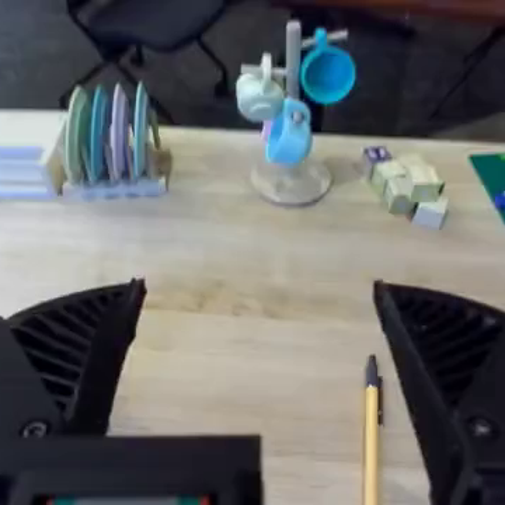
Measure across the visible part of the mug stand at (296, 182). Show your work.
Physical size ≈ 10.0 cm
Opposite edges: (253, 186), (331, 179)
Apparent size = √((331 − 253)² + (186 − 179)²) = 78 px
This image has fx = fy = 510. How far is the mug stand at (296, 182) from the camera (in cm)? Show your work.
Distance = focal length × physical size ÷ apparent size = 510 × 10.0 ÷ 78 = 65.4 cm
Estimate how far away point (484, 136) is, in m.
1.640
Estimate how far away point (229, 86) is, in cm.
240.4
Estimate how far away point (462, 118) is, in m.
2.290
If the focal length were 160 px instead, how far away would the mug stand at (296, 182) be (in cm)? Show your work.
Distance = focal length × physical size ÷ apparent size = 160 × 10.0 ÷ 78 = 20.5 cm
